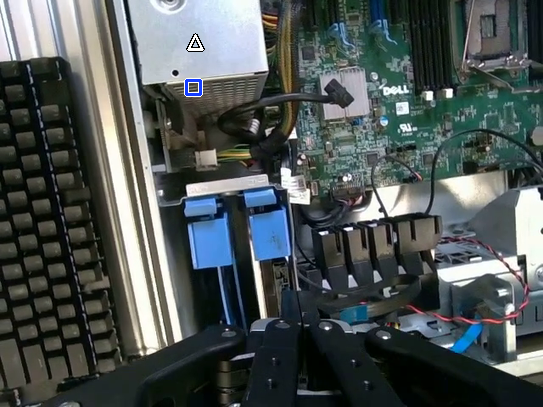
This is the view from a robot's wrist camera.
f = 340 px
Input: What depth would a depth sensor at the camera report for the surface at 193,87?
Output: 177 mm
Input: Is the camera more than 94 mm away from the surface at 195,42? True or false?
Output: true
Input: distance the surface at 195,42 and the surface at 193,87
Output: 23 mm
